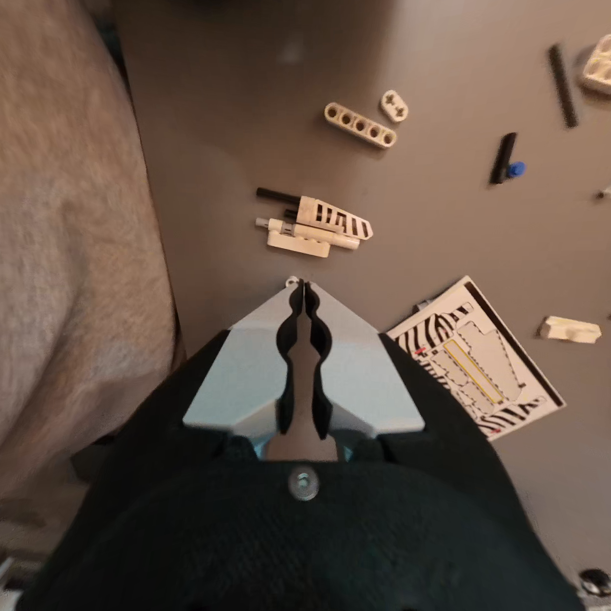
Give the depth of the grey table at pixel [214, 99] relative to the camera. Answer in cm. Format: JSON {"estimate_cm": 13.9}
Estimate the distance from the camera to the five-hole beam at pixel [360, 129]. Answer in cm. Format: JSON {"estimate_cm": 13.9}
Is the zebra sticker sheet at pixel [469, 357] further back in the scene than the spot at [7, 322]? Format: JSON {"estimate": true}
